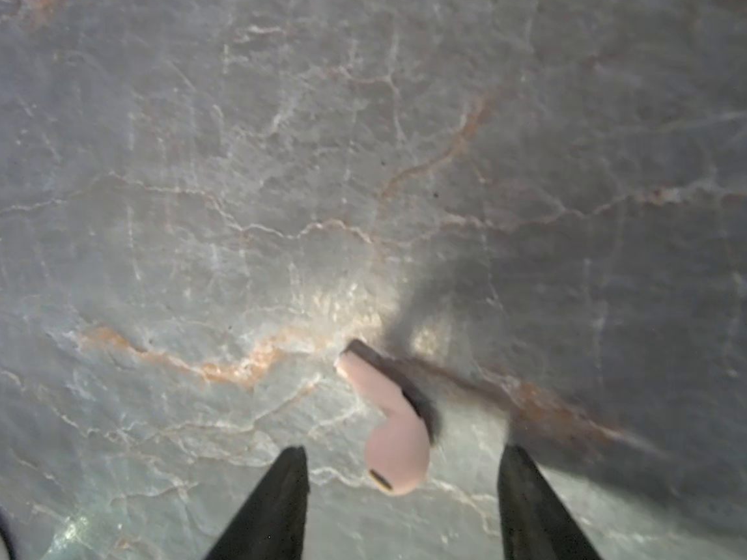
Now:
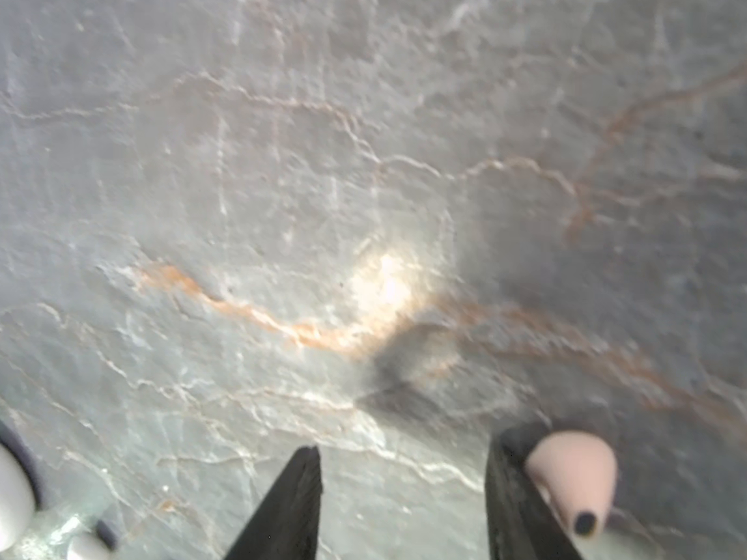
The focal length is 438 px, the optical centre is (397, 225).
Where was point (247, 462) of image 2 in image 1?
[181, 490]
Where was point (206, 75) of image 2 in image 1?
[114, 173]
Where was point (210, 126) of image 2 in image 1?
[121, 212]
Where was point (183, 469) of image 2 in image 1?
[132, 506]
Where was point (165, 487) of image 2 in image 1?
[119, 525]
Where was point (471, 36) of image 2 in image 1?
[286, 136]
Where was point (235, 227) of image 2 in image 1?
[148, 290]
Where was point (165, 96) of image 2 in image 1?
[86, 190]
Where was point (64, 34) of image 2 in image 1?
[6, 148]
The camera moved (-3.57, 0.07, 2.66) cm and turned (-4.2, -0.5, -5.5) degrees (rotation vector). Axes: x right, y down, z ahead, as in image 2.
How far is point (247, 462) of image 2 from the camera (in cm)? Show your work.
In image 1: (181, 490)
Lens distortion: small, but non-square pixels can throw off triangulation
Depth by eye ≈ 13.1 cm
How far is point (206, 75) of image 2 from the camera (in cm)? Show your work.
In image 1: (114, 173)
Lens distortion: small, but non-square pixels can throw off triangulation
Depth by eye ≈ 9.9 cm
